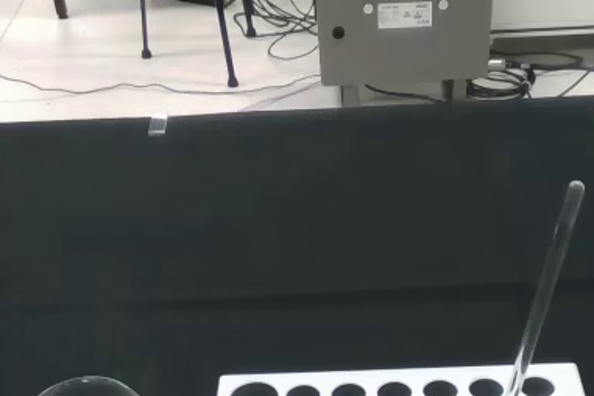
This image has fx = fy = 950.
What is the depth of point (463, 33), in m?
2.434
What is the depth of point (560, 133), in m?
1.012
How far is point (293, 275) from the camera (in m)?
0.836
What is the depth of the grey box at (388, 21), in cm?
238.6
